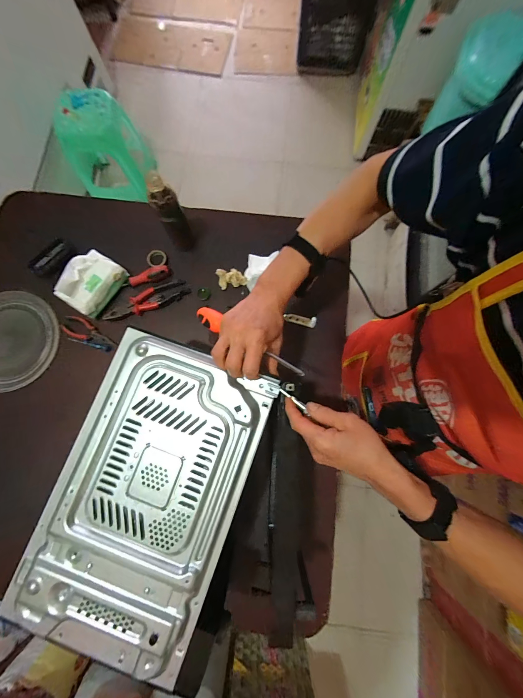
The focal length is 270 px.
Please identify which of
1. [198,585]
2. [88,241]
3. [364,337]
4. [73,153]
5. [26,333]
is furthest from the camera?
[73,153]

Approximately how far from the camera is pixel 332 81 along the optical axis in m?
1.74

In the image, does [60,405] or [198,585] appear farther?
[60,405]

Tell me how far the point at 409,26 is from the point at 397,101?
0.28m

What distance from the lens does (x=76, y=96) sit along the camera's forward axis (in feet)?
3.73

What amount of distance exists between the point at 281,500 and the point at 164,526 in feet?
0.97

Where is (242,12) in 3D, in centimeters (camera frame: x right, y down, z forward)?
(-12.5, -221.6, 176.9)

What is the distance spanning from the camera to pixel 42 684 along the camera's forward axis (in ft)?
2.69

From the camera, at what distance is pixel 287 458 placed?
645mm

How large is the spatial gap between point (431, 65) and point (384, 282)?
92.2 cm

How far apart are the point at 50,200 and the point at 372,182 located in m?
0.82

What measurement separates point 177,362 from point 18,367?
520mm

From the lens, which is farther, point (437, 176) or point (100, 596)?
point (100, 596)

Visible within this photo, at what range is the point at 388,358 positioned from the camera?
0.45 metres

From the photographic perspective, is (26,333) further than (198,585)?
Yes

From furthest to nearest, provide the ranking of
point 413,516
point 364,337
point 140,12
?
point 140,12 → point 364,337 → point 413,516

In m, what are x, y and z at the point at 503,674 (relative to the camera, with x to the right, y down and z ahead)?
(0.714, 0.957, 0.792)

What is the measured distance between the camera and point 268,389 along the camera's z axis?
408mm

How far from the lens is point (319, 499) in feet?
2.00

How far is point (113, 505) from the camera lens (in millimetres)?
376

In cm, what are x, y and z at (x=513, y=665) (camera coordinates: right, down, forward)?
(75.4, 94.6, 80.3)

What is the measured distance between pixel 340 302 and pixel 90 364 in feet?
2.73

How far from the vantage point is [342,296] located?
661 millimetres
